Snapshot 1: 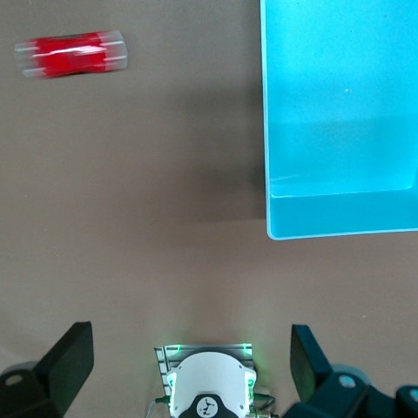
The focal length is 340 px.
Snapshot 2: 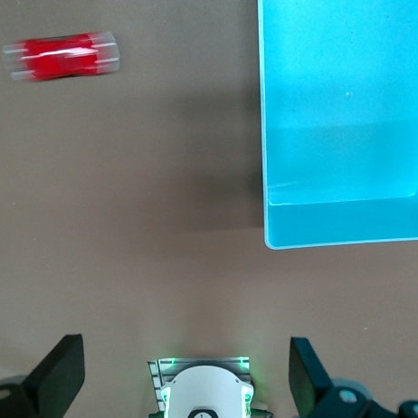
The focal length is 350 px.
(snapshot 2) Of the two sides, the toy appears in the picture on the left.
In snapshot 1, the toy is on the left.
